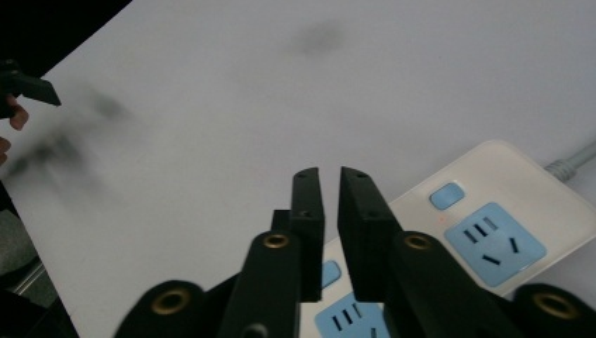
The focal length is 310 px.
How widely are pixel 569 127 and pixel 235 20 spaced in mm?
367

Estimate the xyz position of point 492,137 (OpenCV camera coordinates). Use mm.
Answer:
(135, -22, 211)

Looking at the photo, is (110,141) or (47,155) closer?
(110,141)

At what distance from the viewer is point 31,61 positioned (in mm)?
582

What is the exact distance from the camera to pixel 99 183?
326 millimetres

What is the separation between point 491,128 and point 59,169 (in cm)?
44.8

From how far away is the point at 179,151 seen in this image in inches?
12.18

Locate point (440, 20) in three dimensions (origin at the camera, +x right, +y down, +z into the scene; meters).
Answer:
(0.132, -0.137, 0.280)

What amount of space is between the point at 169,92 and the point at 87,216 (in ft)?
0.533

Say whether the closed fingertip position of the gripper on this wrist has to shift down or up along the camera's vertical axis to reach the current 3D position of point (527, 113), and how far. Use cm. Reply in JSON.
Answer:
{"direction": "up", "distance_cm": 4.5}

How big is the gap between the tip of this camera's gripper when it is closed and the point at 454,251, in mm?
94

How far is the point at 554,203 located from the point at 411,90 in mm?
133

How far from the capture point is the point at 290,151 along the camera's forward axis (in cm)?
26.3

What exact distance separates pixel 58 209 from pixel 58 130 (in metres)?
0.141

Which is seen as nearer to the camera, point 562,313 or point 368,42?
point 562,313

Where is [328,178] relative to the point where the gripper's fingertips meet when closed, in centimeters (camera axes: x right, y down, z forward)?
(1.5, 0.1, 12.6)

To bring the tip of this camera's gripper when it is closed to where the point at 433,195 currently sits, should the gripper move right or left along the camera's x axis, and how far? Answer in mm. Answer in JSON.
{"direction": "right", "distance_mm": 70}

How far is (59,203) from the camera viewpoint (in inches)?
13.07

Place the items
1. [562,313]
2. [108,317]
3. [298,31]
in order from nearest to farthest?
[562,313]
[108,317]
[298,31]

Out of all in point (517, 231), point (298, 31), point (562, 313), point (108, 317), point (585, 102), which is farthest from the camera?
point (298, 31)

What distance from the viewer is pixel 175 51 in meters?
0.410

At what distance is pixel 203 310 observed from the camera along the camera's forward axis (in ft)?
0.178

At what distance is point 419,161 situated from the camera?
0.219 m

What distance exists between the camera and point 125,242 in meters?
0.274

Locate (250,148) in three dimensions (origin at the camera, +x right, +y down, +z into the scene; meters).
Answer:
(-0.042, -0.018, 0.279)

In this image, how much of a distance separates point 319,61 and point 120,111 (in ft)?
0.847

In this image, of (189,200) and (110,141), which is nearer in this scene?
(189,200)
